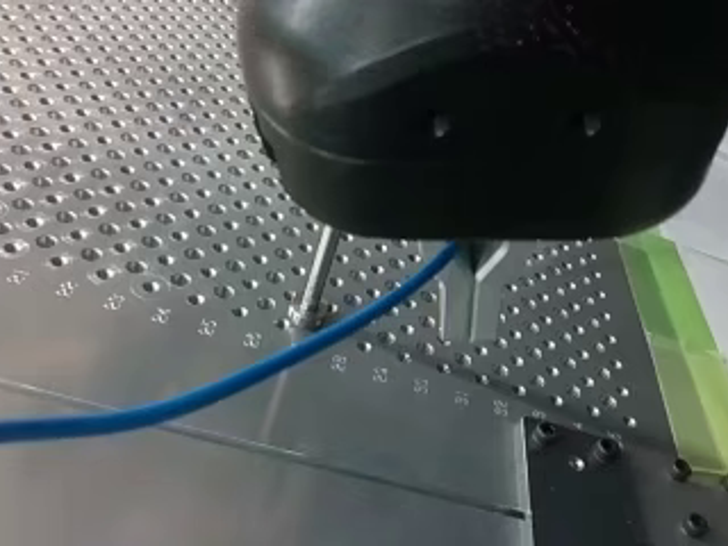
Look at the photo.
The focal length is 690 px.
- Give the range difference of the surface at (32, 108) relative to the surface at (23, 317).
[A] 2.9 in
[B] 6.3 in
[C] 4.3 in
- [C] 4.3 in
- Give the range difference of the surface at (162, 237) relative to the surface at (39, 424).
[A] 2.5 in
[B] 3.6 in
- [B] 3.6 in
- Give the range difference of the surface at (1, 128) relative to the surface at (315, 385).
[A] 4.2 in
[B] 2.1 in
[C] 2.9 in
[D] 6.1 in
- [C] 2.9 in
